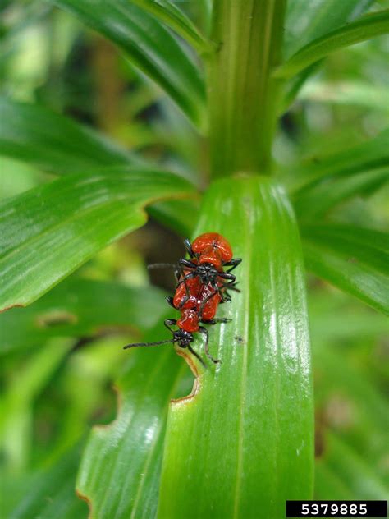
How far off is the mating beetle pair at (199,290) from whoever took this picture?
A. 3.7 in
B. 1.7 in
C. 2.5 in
C. 2.5 in

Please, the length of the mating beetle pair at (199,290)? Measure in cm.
1.0 cm

